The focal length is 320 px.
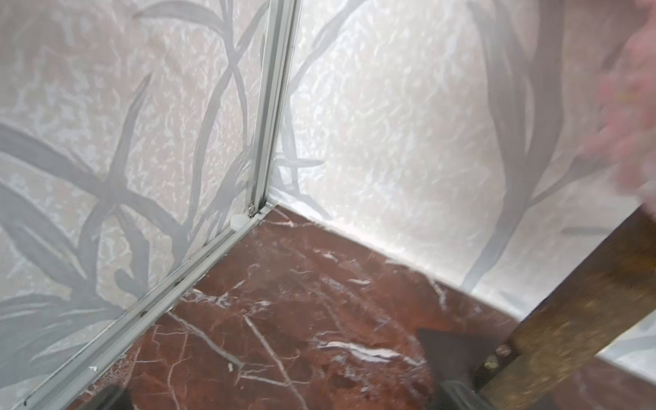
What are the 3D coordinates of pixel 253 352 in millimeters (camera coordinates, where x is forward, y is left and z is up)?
(330, 82, -151)

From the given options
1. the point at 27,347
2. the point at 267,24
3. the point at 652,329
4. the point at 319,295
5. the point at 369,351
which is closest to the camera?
the point at 27,347

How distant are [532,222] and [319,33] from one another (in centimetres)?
39.1

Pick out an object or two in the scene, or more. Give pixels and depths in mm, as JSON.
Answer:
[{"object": "wall", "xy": [27, 135], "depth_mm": 206}, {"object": "tree", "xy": [594, 311], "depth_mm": 286}]

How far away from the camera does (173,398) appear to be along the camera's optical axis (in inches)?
10.57

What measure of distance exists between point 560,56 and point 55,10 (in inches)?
19.53

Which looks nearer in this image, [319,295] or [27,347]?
[27,347]

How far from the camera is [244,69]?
0.44 metres

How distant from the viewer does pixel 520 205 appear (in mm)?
485

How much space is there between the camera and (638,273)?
0.860 ft

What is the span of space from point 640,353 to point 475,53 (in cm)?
46.0

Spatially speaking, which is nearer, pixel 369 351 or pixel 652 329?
pixel 369 351

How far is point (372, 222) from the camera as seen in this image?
0.57 metres

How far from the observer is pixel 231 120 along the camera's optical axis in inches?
17.82

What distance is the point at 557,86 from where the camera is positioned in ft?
1.39

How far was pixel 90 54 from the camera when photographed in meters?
0.23

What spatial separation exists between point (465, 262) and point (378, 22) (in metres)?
0.36

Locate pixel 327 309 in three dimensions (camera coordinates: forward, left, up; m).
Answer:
(0.410, 0.003, -0.128)
